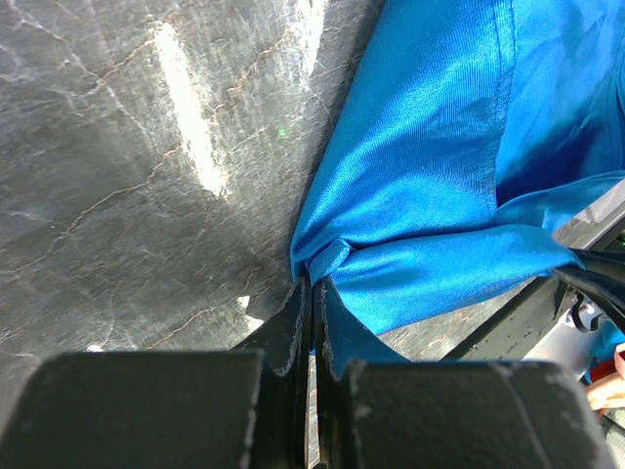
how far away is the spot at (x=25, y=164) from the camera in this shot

roughly 0.083m

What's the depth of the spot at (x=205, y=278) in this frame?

roughly 0.125m

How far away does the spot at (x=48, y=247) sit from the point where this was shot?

roughly 0.093m

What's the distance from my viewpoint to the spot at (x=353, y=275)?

roughly 0.158m

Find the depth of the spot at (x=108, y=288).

roughly 0.107m

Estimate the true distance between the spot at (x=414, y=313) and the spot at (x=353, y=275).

roughly 0.053m

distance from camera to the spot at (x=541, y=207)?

roughly 0.231m

